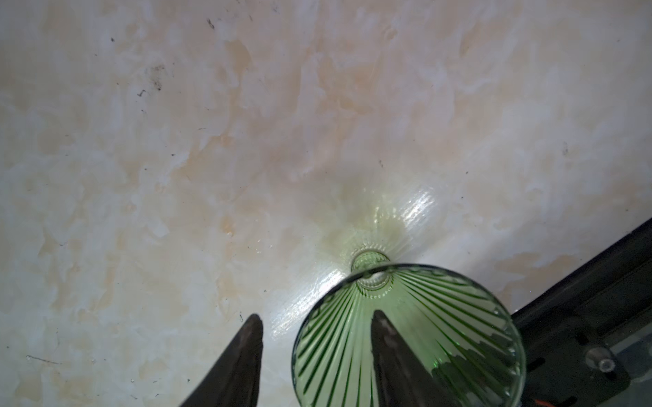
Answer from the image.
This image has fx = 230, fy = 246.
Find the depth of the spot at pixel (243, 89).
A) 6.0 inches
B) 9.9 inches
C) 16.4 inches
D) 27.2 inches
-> A
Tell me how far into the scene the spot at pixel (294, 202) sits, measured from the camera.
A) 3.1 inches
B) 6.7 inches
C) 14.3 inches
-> B
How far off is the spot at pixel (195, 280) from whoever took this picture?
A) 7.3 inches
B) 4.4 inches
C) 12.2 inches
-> A
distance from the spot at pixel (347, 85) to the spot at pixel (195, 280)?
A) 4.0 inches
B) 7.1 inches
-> B
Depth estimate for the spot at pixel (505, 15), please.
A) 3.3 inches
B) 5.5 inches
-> B
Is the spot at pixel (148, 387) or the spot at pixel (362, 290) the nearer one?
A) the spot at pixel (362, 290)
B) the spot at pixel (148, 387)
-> A
